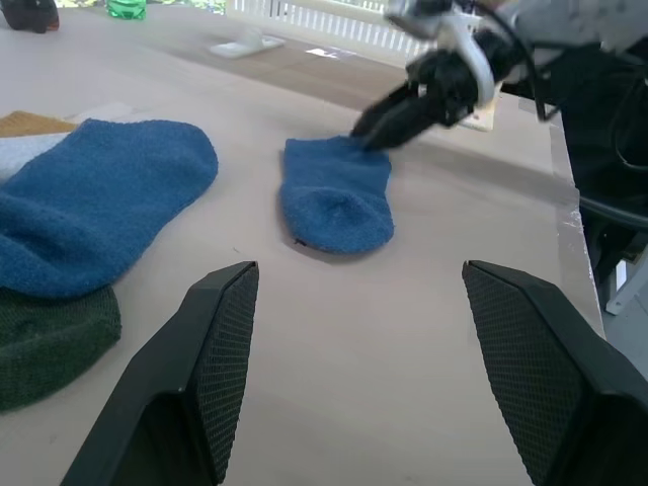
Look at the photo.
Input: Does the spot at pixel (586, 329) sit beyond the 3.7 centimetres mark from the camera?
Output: Yes
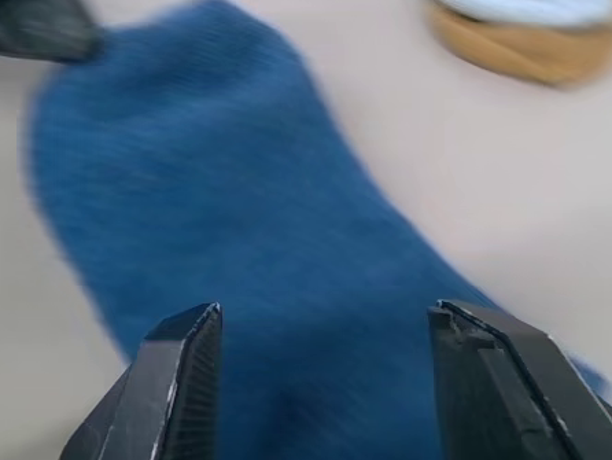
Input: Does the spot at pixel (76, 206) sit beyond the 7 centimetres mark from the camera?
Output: Yes
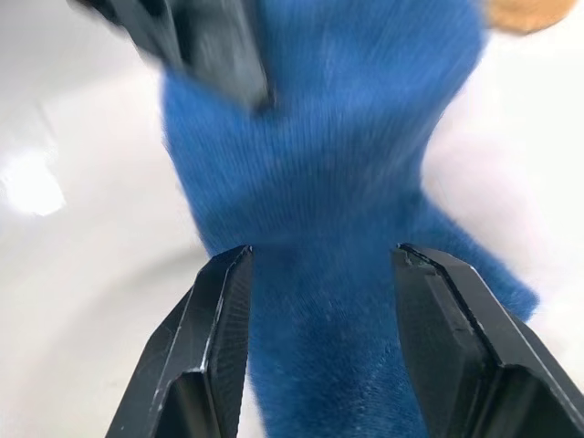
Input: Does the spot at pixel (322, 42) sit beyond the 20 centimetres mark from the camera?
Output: No
